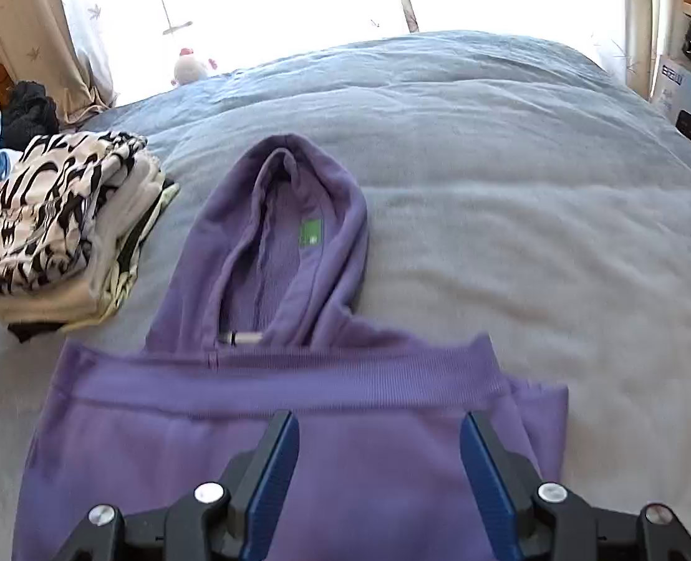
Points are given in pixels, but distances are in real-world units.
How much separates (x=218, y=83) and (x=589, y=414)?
111.4 centimetres

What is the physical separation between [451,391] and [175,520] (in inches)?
9.32

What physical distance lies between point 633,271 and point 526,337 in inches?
6.14

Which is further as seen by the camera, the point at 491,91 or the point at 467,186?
the point at 491,91

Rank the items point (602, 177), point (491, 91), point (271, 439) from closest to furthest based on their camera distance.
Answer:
point (271, 439)
point (602, 177)
point (491, 91)

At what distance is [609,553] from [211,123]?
0.836m

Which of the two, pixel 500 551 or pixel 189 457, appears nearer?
pixel 500 551

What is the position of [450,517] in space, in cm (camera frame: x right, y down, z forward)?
(6.6, 15.3, 20.7)

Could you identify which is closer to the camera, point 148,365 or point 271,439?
point 271,439

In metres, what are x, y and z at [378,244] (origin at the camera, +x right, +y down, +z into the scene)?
(0.034, -0.037, 0.397)

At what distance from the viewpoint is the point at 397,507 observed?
20.5 cm

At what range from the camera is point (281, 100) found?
0.705m

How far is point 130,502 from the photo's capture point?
233 millimetres

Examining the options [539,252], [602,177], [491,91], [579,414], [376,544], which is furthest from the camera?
[491,91]

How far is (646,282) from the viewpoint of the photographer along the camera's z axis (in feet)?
0.983

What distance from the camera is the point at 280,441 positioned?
3.85 inches

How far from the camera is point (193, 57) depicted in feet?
3.428

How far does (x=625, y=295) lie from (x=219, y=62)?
1.297 m

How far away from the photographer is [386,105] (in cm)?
60.2

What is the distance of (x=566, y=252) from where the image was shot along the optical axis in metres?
0.344

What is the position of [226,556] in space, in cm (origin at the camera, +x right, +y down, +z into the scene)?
(-2.5, 5.3, 5.8)

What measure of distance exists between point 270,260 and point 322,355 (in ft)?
0.473

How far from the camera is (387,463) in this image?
224 millimetres
